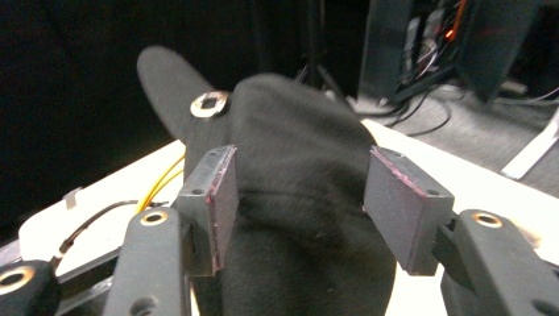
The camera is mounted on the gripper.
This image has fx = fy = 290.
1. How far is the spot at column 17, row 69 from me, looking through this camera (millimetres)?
941 millimetres.
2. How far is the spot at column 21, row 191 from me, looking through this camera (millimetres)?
1135 millimetres.
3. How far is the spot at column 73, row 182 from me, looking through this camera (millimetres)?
1241 millimetres.
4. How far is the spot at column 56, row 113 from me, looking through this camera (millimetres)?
1068 millimetres.
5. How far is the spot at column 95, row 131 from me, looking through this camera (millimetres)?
1188 millimetres.
